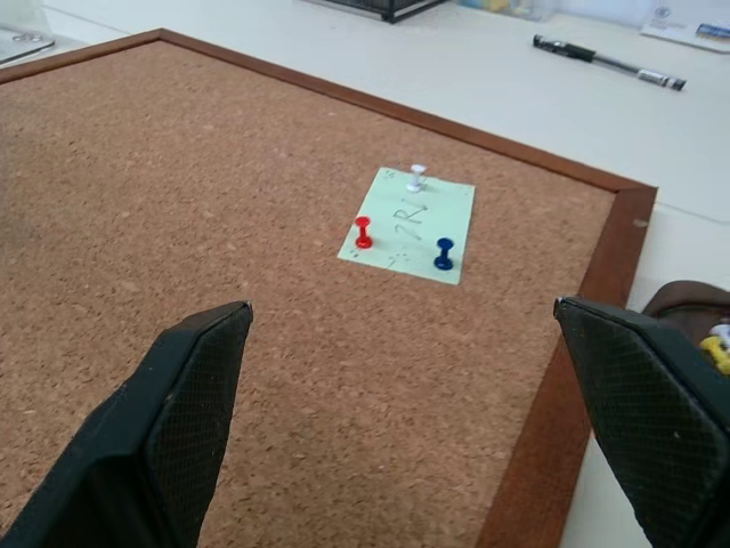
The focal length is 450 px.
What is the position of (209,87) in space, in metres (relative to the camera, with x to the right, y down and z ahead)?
(-0.101, -0.127, 0.298)

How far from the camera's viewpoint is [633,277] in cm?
18.4

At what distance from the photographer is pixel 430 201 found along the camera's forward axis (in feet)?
0.711

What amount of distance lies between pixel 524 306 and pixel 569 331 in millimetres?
76

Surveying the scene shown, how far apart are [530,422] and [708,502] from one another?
76 mm

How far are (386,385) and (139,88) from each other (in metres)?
0.265

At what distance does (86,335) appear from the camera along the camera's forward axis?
14.9 centimetres

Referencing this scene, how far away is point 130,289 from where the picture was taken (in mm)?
165

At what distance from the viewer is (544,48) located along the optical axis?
44.2cm

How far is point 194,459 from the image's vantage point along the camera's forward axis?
6.9 centimetres

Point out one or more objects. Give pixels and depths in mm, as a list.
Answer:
- green note (406, 225): 202 mm

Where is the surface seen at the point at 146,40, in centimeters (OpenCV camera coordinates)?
(-17.0, -18.8, 35.3)

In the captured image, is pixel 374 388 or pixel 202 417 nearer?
pixel 202 417

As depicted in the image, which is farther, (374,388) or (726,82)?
(726,82)

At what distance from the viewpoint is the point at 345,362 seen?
0.148 metres

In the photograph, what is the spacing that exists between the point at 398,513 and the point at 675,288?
0.150 metres

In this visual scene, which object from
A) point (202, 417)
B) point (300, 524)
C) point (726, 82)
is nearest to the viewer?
point (202, 417)

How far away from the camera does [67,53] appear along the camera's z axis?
1.055 feet
